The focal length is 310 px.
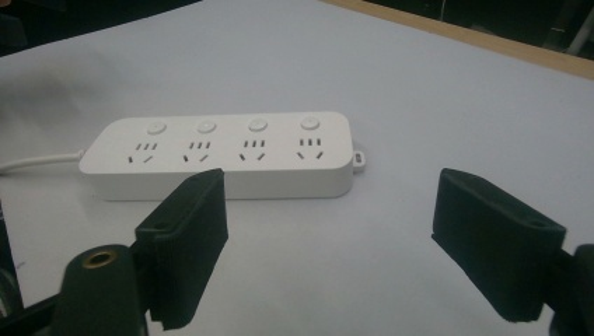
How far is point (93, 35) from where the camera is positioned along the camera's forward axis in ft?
1.625

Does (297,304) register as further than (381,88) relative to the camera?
No

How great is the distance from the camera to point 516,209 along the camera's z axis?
7.3cm

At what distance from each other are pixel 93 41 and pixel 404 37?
1.562ft

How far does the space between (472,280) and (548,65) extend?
413mm

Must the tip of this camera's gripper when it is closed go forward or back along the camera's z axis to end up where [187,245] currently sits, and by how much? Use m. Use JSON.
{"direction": "back", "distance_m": 0.042}

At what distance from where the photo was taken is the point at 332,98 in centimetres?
32.8

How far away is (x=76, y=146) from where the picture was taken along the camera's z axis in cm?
29.2

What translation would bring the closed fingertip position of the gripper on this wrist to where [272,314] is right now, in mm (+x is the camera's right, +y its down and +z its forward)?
(-23, 78, 62)

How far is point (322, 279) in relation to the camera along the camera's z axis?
0.188 m

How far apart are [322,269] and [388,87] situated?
23.1 cm

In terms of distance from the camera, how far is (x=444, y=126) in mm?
287

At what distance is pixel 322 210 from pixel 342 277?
0.172 feet

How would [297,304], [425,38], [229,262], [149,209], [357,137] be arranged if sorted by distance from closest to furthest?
[297,304], [229,262], [149,209], [357,137], [425,38]

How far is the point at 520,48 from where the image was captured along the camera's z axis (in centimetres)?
40.1

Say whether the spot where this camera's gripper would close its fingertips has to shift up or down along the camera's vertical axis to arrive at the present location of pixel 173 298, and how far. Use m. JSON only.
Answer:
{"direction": "down", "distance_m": 0.023}

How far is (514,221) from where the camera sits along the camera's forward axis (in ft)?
0.225

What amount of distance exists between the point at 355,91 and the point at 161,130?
20.3 cm

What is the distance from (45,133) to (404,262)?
0.358m

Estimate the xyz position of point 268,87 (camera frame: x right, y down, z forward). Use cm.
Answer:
(-3.3, -9.2, 35.1)

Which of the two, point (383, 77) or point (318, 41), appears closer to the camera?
point (383, 77)

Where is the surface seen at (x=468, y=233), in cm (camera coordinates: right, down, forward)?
(4.7, 1.8, 8.3)

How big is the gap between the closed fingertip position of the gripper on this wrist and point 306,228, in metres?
0.108

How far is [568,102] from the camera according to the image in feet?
1.008

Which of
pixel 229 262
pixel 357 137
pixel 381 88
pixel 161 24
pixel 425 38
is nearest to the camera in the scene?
pixel 229 262

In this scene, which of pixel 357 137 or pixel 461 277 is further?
pixel 357 137

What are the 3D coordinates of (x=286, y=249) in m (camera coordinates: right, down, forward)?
(-0.007, 0.055, 0.203)
